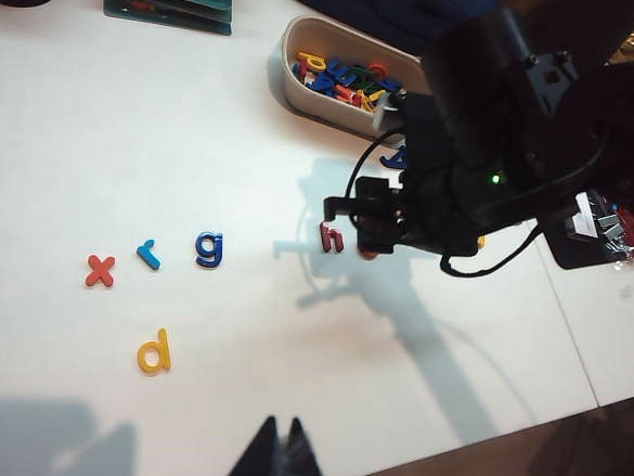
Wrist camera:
Question: Report the depth value at the yellow letter at (155,351).
Answer: Depth: 387 millimeters.

Question: Estimate the camera's range to the spot at pixel (384,76).
Answer: About 593 millimeters.

Question: Taking depth into account, what's the distance between the spot at pixel (82,414) and the yellow letter at (155,351)?
Answer: ~63 millimeters

Question: how much behind the spot at pixel (82,414) is the spot at pixel (425,385)
Answer: 110 millimeters behind.

Question: Relative to the camera, is the spot at pixel (513,368) farther off than the spot at pixel (555,94)? Return a boolean.
Answer: true

Question: Need depth of the spot at pixel (421,440) from the camera.
Answer: I'd say 438 millimeters.

